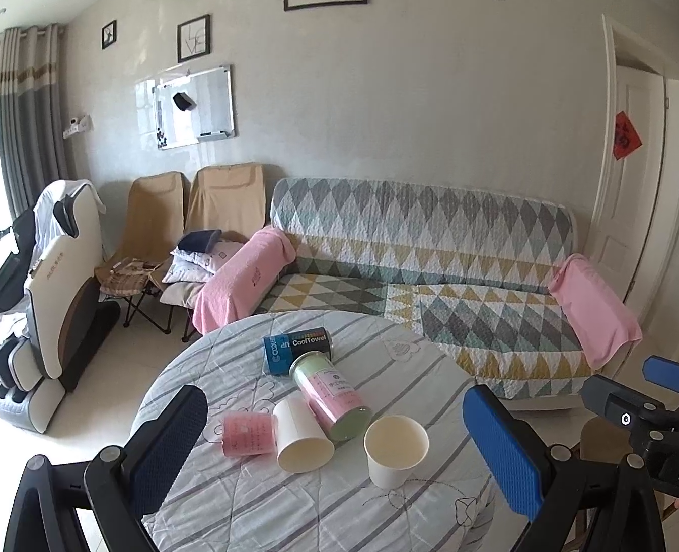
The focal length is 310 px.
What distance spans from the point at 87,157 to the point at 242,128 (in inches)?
59.79

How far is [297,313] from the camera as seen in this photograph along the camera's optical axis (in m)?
0.68

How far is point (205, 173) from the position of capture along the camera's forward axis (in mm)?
1667

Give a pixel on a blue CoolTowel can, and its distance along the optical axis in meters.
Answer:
[295,349], 0.495 meters

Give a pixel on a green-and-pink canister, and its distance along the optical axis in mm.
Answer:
(332, 400), 392 mm

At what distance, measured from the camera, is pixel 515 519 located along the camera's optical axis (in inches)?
28.61

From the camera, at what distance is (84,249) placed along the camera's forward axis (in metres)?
1.43

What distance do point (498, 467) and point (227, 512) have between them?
36.8cm

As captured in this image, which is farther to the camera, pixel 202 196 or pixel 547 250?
pixel 202 196

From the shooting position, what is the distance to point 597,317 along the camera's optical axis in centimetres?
97.3

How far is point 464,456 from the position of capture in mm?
358

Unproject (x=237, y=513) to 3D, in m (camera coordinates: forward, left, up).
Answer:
(0.286, 0.126, -0.293)

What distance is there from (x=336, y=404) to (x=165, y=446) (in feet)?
1.10

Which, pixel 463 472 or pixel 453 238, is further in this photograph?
pixel 453 238

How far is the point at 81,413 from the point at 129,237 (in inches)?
47.82

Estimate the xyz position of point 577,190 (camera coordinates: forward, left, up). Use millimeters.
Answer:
(1335, -1353, 513)

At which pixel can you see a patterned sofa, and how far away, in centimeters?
(441, 269), 144.2 centimeters

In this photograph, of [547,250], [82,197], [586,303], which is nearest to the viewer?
[586,303]

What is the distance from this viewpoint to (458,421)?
0.41 m

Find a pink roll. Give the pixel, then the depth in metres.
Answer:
(245,435), 0.347 metres

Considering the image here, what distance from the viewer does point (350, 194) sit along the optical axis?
1.49 m

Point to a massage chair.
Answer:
[53,294]

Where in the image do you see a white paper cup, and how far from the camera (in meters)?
[395,450], 0.301 meters
